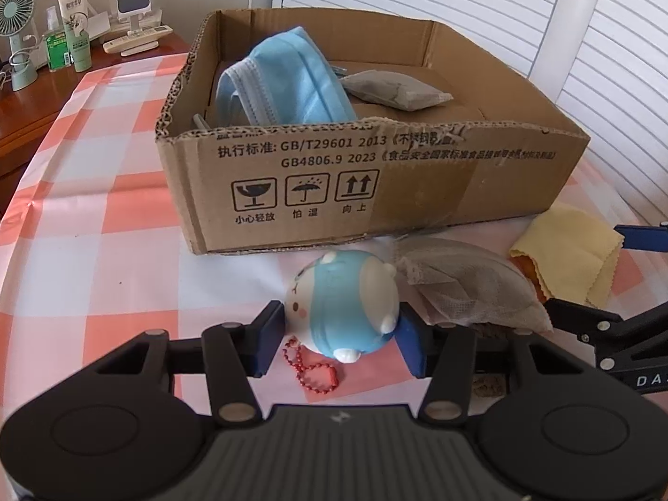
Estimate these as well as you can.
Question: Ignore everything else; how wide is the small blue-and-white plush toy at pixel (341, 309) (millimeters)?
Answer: It measures about 43 mm.

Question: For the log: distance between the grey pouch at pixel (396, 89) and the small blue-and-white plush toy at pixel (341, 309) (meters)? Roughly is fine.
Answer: I get 0.21 m.

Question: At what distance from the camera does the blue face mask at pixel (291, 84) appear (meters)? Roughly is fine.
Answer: I'd estimate 0.17 m.

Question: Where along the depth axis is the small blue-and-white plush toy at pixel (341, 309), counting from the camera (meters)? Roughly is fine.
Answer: Depth: 0.12 m.

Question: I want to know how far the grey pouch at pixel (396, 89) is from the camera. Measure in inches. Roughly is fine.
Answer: I'd say 11 in.

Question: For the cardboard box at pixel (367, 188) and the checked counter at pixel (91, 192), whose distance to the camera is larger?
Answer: That's the checked counter.

